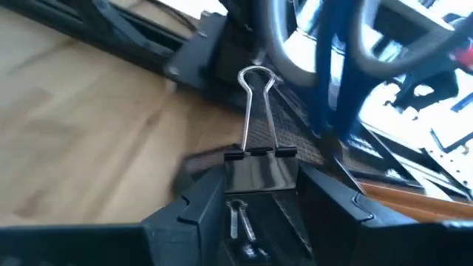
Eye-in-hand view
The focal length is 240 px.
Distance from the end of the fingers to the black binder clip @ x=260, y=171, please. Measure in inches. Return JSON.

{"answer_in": 0.2}

